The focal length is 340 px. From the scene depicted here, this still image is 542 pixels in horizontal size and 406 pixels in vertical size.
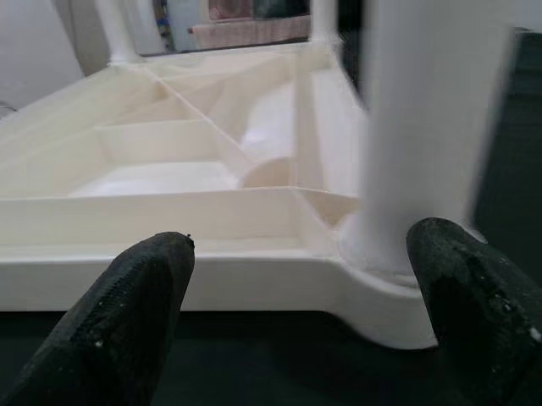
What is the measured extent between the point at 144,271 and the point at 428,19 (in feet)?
0.29

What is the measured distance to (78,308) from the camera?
0.06m

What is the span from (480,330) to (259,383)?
0.273ft

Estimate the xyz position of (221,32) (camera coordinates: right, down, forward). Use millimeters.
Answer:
(-162, -546, 1110)

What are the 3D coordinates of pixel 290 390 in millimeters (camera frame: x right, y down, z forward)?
(7, 68, 122)

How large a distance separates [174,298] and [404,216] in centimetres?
7.1

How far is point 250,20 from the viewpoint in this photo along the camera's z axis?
1.09 m

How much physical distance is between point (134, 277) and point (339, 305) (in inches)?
3.47

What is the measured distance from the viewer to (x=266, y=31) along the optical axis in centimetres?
109.8

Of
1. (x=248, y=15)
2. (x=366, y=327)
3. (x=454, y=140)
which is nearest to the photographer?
(x=454, y=140)

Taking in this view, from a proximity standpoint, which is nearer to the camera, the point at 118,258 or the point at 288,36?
the point at 118,258

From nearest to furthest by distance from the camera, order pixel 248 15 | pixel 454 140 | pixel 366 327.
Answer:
1. pixel 454 140
2. pixel 366 327
3. pixel 248 15

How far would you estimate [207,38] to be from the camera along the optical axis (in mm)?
1121

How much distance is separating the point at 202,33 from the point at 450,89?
1.18m

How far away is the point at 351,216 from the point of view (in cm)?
12.9

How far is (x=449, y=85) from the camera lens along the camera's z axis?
3.41 inches

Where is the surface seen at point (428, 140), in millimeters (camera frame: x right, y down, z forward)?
(43, -16, 94)

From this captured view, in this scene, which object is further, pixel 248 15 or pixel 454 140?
pixel 248 15

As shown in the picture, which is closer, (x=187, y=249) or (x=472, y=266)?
(x=472, y=266)

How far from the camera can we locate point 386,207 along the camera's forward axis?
0.11 metres

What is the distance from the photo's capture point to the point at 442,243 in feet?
0.27

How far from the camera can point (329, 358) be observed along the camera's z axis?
13.2cm
